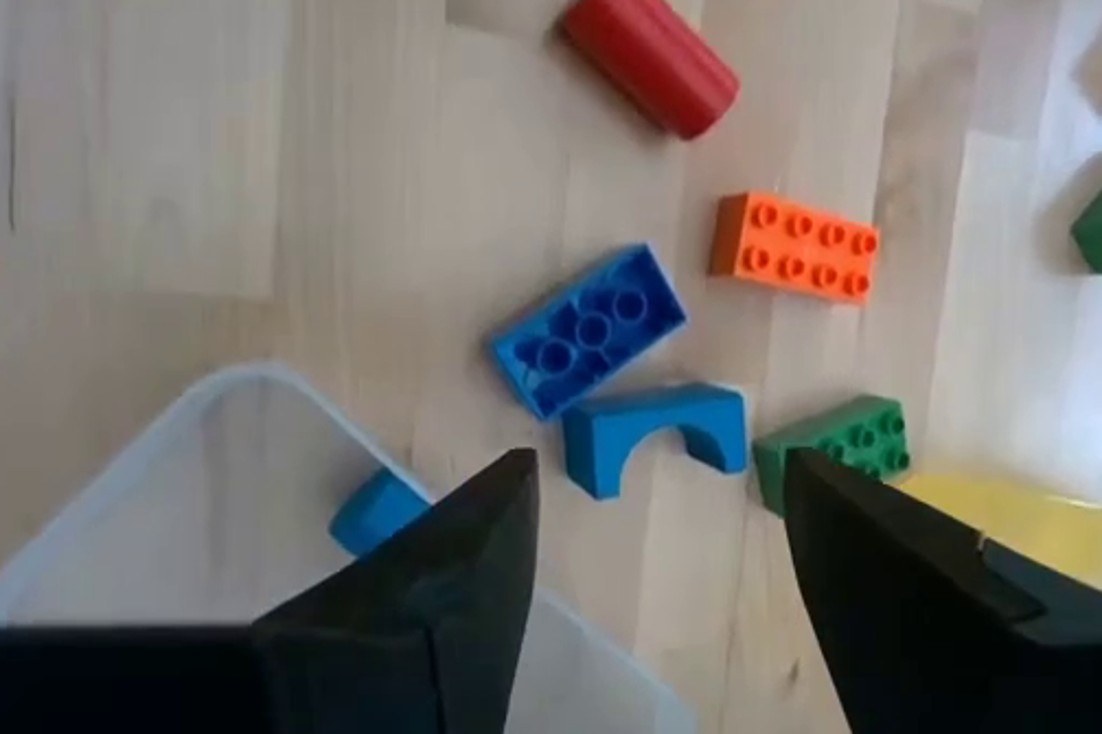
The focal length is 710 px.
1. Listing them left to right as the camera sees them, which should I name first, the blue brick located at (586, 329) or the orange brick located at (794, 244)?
the blue brick
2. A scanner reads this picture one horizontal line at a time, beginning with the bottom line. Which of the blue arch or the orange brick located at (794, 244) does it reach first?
the blue arch
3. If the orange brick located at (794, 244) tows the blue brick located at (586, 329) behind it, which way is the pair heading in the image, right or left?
right
